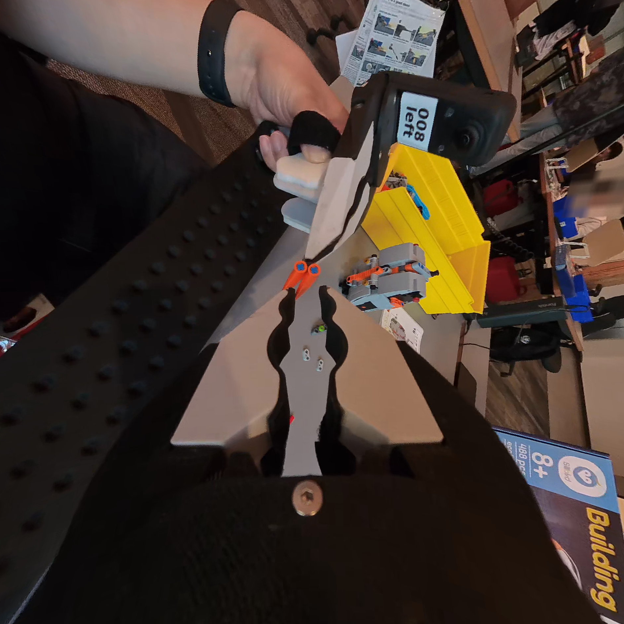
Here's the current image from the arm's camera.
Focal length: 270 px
the spot at pixel <570, 73> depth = 13 ft
range to the spot at pixel <543, 392> = 13 ft
estimated depth of the spot at pixel <501, 342> = 8 ft
distant one of the spot at pixel <192, 249>, the spot at pixel <248, 143> = the spot at pixel <248, 143>
